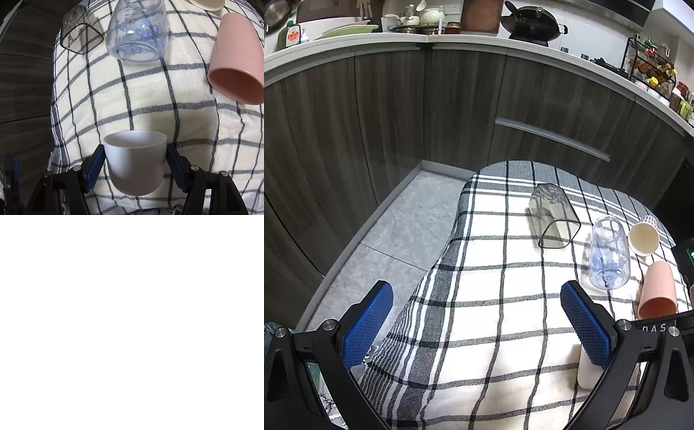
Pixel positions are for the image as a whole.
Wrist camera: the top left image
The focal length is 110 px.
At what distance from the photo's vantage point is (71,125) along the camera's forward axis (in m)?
0.199

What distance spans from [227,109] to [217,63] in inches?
2.87

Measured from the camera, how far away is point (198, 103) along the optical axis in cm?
12.2

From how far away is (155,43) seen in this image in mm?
99

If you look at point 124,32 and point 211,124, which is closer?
point 124,32

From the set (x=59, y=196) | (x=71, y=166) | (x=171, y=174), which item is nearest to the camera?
(x=59, y=196)

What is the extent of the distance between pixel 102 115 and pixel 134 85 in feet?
0.221

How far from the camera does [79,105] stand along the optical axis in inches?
7.38

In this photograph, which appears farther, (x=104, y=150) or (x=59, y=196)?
(x=104, y=150)

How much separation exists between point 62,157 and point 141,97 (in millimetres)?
246

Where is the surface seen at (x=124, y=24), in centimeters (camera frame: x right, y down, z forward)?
(-0.8, -8.4, 8.9)

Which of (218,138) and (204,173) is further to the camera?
(218,138)

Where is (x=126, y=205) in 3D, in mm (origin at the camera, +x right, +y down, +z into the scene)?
(-13, 199, 159)

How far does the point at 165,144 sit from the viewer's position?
0.095m

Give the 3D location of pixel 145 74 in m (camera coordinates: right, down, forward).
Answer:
(0.018, -0.045, 0.146)

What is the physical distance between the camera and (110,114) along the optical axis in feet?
0.543

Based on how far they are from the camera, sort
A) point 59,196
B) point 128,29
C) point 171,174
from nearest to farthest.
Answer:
1. point 59,196
2. point 128,29
3. point 171,174

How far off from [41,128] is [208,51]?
0.845 meters

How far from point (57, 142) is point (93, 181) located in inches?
8.88

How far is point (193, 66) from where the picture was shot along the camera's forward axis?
122mm

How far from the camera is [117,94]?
0.160 meters

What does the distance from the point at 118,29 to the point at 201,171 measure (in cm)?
14.5

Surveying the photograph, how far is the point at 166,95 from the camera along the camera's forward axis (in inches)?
5.39
